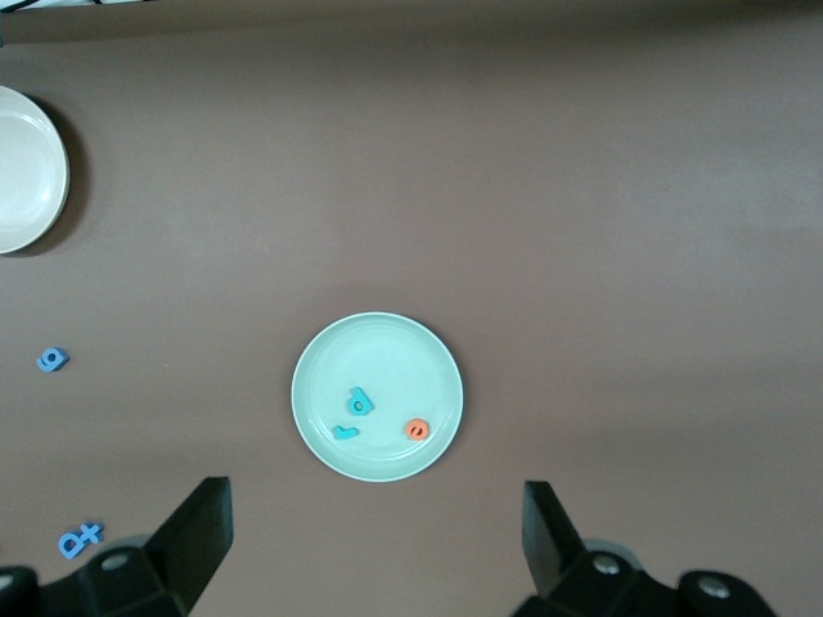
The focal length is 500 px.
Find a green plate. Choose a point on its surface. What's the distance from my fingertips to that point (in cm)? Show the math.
Where the fingertips would meet: pixel (381, 491), depth ~ 16.4 cm
Green plate: pixel (376, 356), depth ~ 58.8 cm
Ahead = object depth - fingertip depth = 58.8 - 16.4 = 42.4 cm
Right of the fingertips ~ -3.5 cm
Down from the fingertips ~ -0.5 cm
Distance = sqrt(ahead**2 + right**2 + down**2) = sqrt(42.4**2 + (-3.5)**2 + (-0.5)**2) = 42.5 cm
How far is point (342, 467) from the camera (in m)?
0.59
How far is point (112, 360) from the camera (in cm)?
61.8
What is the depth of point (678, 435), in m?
0.57
